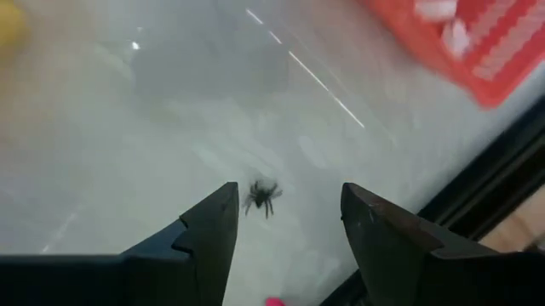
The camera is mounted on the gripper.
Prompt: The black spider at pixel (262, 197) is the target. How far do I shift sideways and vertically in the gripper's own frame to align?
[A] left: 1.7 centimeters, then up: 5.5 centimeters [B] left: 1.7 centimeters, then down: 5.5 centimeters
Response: B

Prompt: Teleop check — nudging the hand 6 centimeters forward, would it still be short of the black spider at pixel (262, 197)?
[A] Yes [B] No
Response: A

